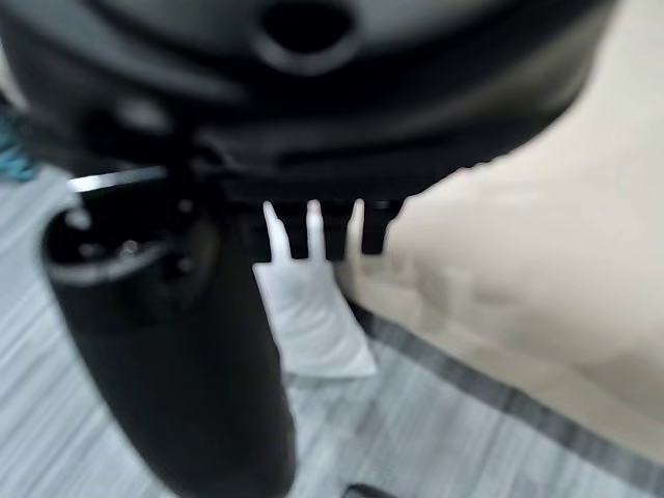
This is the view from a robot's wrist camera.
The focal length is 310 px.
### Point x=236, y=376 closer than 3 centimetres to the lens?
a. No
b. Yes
a.

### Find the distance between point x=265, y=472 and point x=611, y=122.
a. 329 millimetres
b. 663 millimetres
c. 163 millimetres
a.

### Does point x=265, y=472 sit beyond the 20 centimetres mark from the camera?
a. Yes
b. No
b.

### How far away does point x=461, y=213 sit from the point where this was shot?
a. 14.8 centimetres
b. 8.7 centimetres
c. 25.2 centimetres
c.

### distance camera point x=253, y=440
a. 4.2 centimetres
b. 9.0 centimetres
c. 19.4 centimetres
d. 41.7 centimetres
b.

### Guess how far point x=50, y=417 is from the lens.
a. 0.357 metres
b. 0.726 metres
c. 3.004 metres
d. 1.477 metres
b.

